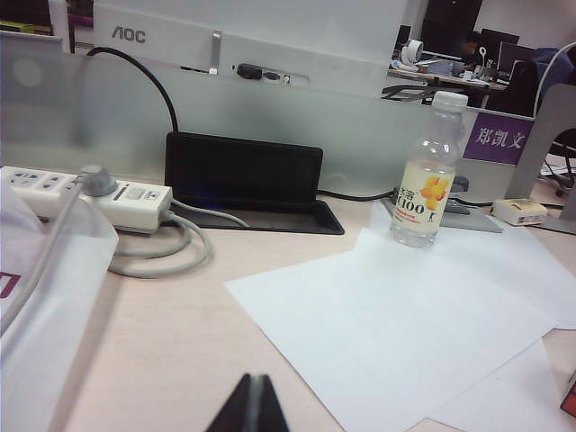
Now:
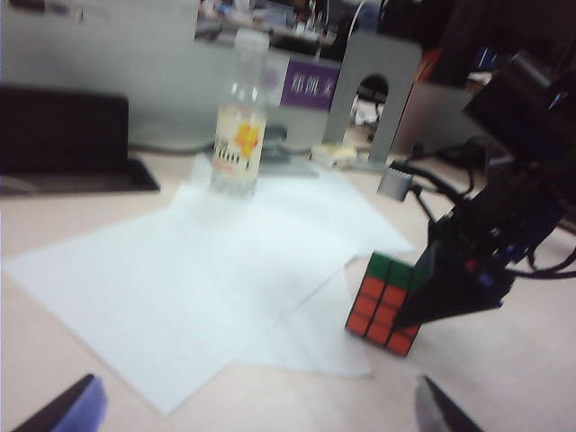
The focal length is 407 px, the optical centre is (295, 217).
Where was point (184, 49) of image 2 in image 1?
[373, 106]
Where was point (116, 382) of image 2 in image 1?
[320, 410]
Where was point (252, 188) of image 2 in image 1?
[432, 238]
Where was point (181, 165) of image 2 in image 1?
[360, 211]
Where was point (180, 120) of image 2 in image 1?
[363, 169]
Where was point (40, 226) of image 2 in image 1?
[251, 256]
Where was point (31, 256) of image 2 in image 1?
[246, 281]
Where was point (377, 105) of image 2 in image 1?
[568, 158]
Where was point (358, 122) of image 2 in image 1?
[543, 175]
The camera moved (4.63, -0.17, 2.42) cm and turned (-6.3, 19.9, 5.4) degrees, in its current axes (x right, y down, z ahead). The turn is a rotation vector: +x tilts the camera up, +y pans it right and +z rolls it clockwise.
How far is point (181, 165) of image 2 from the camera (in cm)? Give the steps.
In image 1: (360, 211)
Lens distortion: small
Corrected for the turn = (360, 211) rotated by (6.3, -19.9, -5.4) degrees = (214, 166)
Disparity in x = 214 - 181 = 33 px
Pixels from centre = 214 - 295 = -81 px
Depth = (focal length · move right - pixels from centre · move ahead) / disparity = (407 · 4.63 - (-81) · 2.42) / 33 = (1884.41 - (-196.02)) / 33 = 2080.43 / 33 = 63.0 cm
